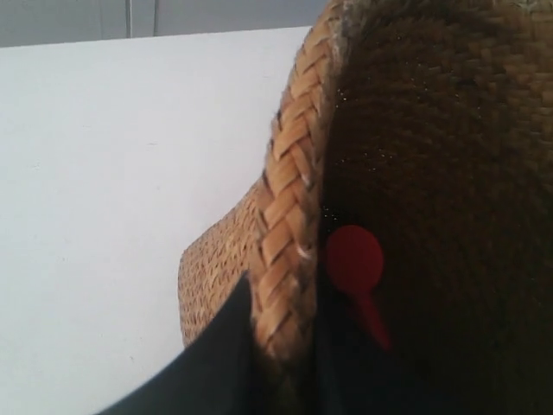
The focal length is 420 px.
**Can you tell how far the spot at pixel (408, 377) is from the camera?
[A] 2.7 in
[B] 1.3 in**
A

**Give the depth of the spot at pixel (213, 382) relative to the camera.
[A] 22.7 in
[B] 2.6 in
[C] 11.1 in
[D] 5.4 in**
B

**Depth of the spot at pixel (359, 343) from the viewer?
[A] 3.1 in
[B] 2.0 in
[C] 1.3 in**
A

